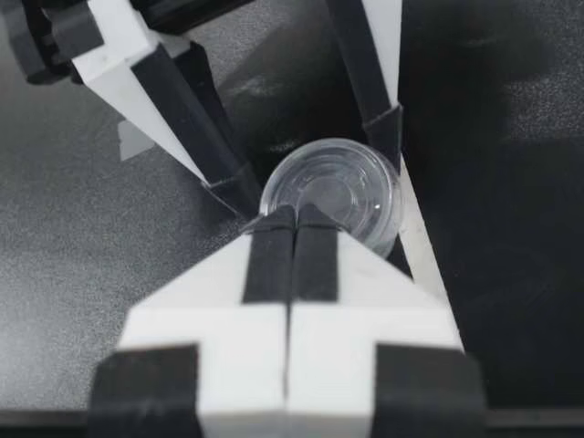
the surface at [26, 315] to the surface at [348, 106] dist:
7 in
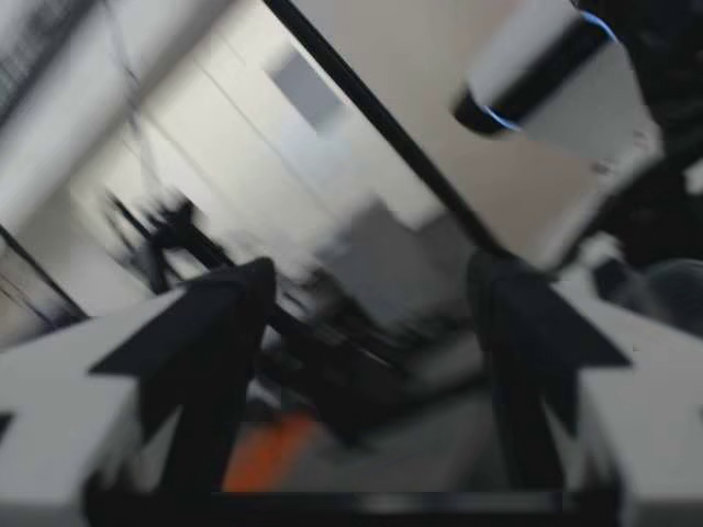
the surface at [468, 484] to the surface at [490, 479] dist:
1 in
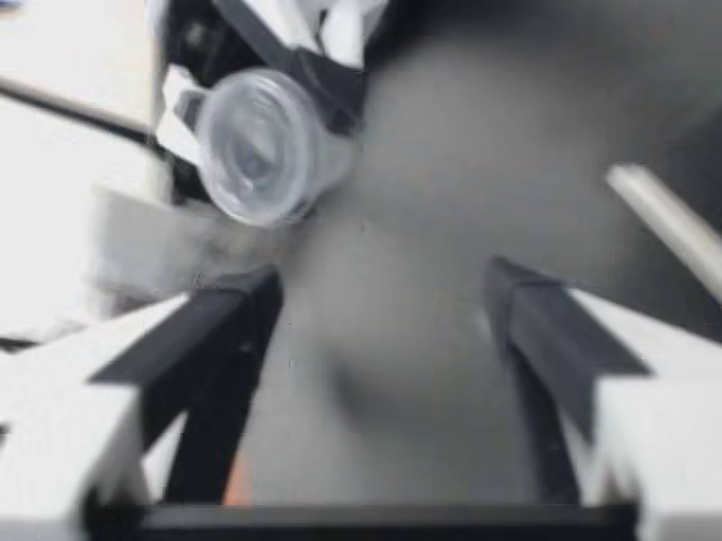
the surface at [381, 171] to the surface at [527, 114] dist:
7 in
